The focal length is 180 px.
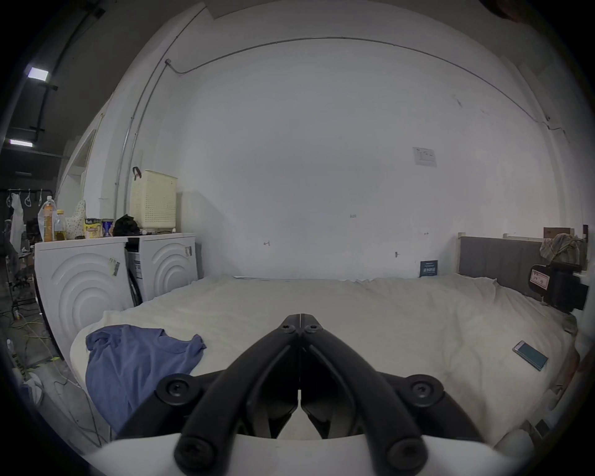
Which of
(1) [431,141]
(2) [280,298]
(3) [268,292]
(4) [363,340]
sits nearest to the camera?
(4) [363,340]

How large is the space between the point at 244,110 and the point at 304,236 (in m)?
1.293

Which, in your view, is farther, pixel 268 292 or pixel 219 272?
pixel 219 272

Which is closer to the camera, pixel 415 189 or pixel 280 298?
pixel 280 298

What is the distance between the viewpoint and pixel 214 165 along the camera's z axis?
4.514 feet

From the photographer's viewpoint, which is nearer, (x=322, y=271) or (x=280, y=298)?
(x=280, y=298)

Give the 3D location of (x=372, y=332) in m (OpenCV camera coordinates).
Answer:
(0.254, 0.319, 0.514)

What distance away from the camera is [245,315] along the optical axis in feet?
2.128

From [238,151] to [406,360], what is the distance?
1672 millimetres

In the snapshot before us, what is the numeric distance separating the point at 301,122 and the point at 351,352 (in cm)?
154.8

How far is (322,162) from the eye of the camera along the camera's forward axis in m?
1.241

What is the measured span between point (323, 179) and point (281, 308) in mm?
940

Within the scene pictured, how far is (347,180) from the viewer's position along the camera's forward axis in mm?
1221

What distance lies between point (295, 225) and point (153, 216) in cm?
111.9

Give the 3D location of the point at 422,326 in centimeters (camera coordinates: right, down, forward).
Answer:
(45.1, 31.8, 48.2)

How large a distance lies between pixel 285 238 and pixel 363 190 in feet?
2.230

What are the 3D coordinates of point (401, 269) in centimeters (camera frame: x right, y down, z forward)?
(78.9, 23.8, 118.7)

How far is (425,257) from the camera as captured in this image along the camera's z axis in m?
1.154

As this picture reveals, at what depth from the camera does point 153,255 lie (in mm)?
843

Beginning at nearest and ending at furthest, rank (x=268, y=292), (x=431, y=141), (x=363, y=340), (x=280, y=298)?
(x=363, y=340) < (x=280, y=298) < (x=268, y=292) < (x=431, y=141)

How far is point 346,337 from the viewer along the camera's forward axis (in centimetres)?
50.1

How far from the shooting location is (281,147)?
128.2cm

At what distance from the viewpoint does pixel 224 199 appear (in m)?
1.371
